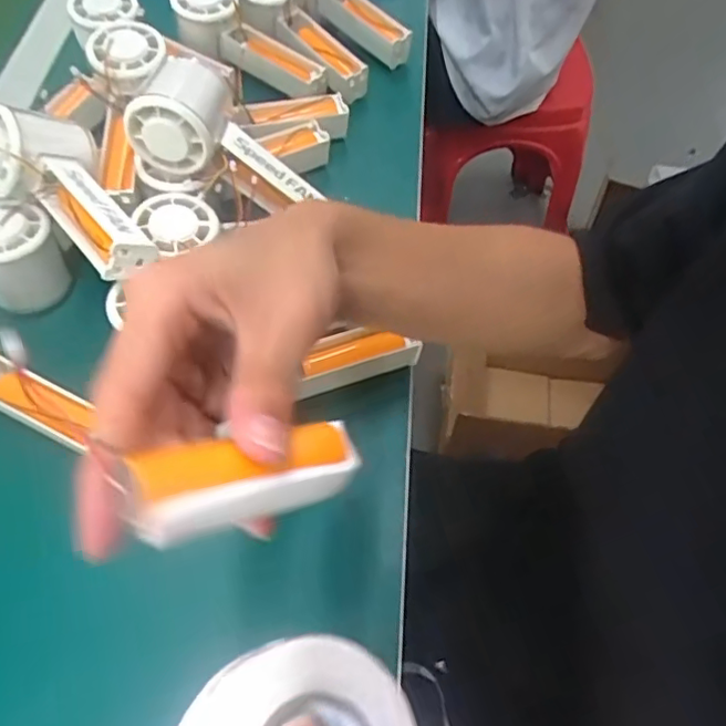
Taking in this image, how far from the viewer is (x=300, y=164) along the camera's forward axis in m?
0.515

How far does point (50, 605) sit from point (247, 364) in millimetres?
259

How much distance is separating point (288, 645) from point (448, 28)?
0.894 metres

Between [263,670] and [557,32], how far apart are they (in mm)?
908

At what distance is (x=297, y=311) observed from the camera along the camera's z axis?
0.702 ft

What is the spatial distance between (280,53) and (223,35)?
54 millimetres

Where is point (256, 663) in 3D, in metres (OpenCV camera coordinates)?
(-0.029, 0.083, 0.176)

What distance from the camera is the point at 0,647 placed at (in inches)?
14.02

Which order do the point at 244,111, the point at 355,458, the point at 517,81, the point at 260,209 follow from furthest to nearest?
the point at 517,81
the point at 244,111
the point at 260,209
the point at 355,458

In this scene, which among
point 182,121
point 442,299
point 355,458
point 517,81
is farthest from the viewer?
point 517,81

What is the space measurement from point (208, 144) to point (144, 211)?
0.206 ft

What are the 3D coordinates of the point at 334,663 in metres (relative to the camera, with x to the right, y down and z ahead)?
(-0.008, 0.086, 0.183)

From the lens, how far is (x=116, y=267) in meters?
0.379

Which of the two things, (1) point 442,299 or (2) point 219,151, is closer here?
(1) point 442,299

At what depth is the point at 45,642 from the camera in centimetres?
36.3

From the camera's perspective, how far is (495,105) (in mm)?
904

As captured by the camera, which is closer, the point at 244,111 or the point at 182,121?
the point at 182,121

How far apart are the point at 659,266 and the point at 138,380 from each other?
0.834 feet

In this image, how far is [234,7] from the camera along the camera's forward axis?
1.760 ft

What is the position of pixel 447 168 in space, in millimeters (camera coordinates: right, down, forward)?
(141, -323, 1037)

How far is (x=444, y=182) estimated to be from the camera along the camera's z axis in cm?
105.9

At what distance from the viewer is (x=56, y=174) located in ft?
1.328

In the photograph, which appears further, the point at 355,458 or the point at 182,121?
the point at 182,121
